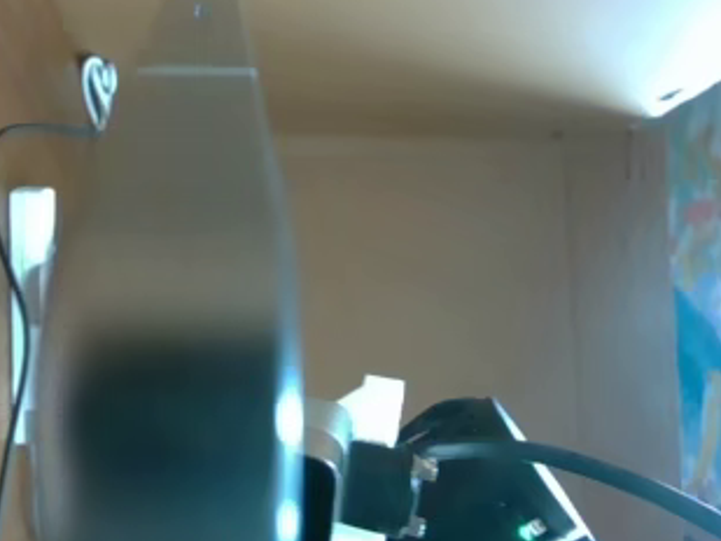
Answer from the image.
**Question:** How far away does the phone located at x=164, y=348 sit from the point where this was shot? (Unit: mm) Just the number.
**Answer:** 49

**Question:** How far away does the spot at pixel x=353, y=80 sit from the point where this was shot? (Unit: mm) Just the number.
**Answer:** 900

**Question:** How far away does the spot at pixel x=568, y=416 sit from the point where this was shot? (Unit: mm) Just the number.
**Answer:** 1053

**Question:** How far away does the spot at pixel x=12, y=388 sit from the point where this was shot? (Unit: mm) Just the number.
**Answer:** 543

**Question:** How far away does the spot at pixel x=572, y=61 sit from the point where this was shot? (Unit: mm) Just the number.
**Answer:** 869

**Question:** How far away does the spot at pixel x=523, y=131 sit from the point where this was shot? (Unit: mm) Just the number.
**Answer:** 1089

